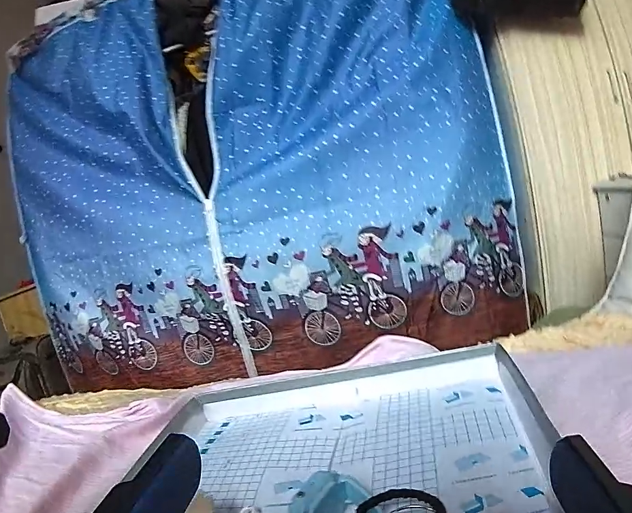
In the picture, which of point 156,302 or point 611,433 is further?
point 156,302

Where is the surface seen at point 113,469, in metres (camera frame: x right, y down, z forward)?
(-0.229, 0.217, 0.373)

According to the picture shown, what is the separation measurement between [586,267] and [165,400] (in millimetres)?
1097

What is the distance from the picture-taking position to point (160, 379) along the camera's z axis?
1168 millimetres

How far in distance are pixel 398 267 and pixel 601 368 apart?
69.0 centimetres

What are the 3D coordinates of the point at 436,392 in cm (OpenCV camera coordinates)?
(11.7, 13.2, 38.0)

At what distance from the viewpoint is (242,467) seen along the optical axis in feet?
1.114

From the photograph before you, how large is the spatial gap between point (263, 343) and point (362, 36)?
2.801ft

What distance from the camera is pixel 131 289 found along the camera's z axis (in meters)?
1.142

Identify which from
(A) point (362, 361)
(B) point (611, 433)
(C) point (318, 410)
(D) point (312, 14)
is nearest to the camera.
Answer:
(B) point (611, 433)

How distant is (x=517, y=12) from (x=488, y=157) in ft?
1.394

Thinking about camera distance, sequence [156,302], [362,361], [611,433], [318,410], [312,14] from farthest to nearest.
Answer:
[156,302]
[312,14]
[362,361]
[318,410]
[611,433]

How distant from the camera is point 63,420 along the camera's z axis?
20.26 inches

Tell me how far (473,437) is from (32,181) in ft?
4.899

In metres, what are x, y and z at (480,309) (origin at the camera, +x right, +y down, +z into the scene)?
(0.429, 0.132, 1.030)

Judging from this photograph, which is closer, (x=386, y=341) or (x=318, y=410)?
(x=318, y=410)

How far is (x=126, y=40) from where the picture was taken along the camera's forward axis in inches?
42.58

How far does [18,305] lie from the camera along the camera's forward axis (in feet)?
4.788

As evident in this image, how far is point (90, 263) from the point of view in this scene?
116.2 cm

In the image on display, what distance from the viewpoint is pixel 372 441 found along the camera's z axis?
1.083 ft

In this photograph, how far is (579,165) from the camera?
975 millimetres

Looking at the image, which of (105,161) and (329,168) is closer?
(329,168)

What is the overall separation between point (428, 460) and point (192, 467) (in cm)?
24.3
